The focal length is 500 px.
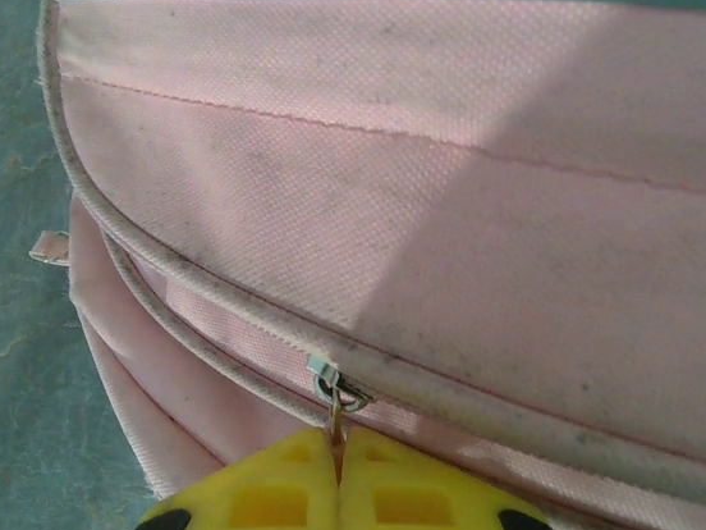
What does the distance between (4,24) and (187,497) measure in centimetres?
47.1

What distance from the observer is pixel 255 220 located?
0.314ft

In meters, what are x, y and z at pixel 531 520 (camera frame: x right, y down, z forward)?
(0.022, 0.032, 0.062)

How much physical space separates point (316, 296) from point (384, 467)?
0.031 metres

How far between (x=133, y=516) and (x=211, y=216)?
0.192 m

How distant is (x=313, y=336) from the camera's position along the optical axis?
8.7cm

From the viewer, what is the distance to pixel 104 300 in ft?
0.490

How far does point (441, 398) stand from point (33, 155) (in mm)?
354

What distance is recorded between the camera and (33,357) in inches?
11.30

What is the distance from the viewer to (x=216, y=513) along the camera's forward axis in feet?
0.207

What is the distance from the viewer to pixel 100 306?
14.9 centimetres

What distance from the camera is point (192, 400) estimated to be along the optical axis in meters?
0.132

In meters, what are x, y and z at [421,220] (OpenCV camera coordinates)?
(0.011, -0.007, 0.081)

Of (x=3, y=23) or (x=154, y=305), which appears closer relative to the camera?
(x=154, y=305)

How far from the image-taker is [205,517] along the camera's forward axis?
6.2 centimetres

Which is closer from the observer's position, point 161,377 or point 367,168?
point 367,168

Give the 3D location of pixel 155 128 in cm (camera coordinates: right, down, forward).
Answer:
(-4.5, -3.1, 11.4)

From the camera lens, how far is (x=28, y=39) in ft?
1.206

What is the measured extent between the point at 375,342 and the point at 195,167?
55 millimetres

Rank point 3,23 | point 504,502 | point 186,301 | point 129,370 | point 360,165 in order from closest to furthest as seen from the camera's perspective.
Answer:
1. point 504,502
2. point 360,165
3. point 186,301
4. point 129,370
5. point 3,23

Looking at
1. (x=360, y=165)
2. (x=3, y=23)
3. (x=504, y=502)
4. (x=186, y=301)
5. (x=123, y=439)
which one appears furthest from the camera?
(x=3, y=23)

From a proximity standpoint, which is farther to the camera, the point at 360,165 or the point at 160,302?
the point at 160,302

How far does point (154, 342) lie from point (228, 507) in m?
0.085
